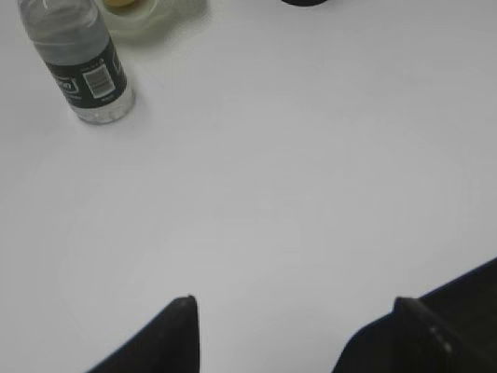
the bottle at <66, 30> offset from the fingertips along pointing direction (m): 0.279
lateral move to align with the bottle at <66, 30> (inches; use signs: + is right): -6.7
